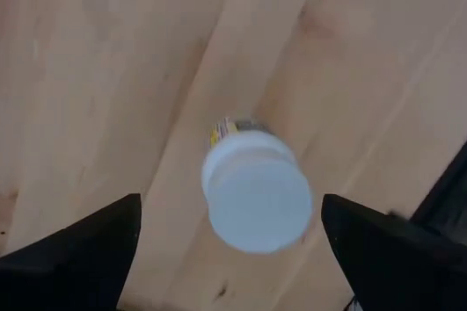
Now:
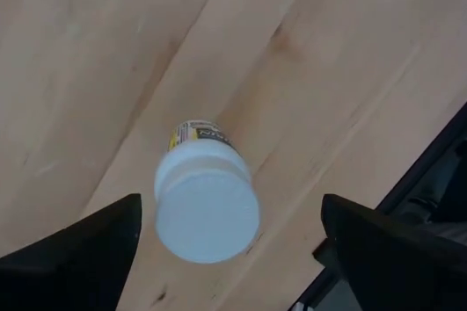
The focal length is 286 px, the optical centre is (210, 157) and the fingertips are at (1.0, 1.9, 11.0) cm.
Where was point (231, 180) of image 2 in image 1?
[278, 166]
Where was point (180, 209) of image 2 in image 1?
[232, 202]
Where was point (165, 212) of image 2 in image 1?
[218, 206]
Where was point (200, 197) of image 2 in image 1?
[249, 187]
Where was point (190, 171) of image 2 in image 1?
[233, 164]
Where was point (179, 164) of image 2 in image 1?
[223, 159]
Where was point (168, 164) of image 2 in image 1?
[212, 161]
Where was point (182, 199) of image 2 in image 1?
[232, 192]
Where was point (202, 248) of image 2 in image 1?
[259, 238]
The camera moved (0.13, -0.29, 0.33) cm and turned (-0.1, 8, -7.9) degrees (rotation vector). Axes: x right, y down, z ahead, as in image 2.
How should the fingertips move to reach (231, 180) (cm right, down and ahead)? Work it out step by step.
Match in image 1: (278, 166)
Lens distortion: small
Without the rotation = (278, 166) rotated by (0.1, -8, 7.9) degrees = (235, 172)
Shift in y = 172 − 180 = -8 px, too small to triangulate
Estimated depth ≈ 11.5 cm
Right of the camera = (x − centre x) × depth ÷ focal length = (231 − 210) × 11.5 ÷ 286 = 0.8 cm
Down from the camera = (y − centre y) × depth ÷ focal length = (180 − 157) × 11.5 ÷ 286 = 0.9 cm
From the fingertips = (right, down, depth) − fingertips = (0.8, 0.9, 11.5) − (1.0, 1.9, 11.0) = (-0.2, -1.0, 0.5) cm
Would the fingertips close on that exact spot? maybe
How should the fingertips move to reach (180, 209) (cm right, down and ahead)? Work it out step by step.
Match in image 1: (232, 202)
Lens distortion: small
Without the rotation = (232, 202) rotated by (0.1, -8, 7.9) degrees = (186, 201)
Shift in y = 201 − 209 = -8 px, too small to triangulate
Estimated depth ≈ 11.6 cm
Right of the camera = (x − centre x) × depth ÷ focal length = (180 − 210) × 11.6 ÷ 286 = -1.2 cm
Down from the camera = (y − centre y) × depth ÷ focal length = (209 − 157) × 11.6 ÷ 286 = 2.1 cm
From the fingertips = (right, down, depth) − fingertips = (-1.2, 2.1, 11.6) − (1.0, 1.9, 11.0) = (-2.2, 0.2, 0.6) cm
Would the fingertips close on that exact spot? maybe
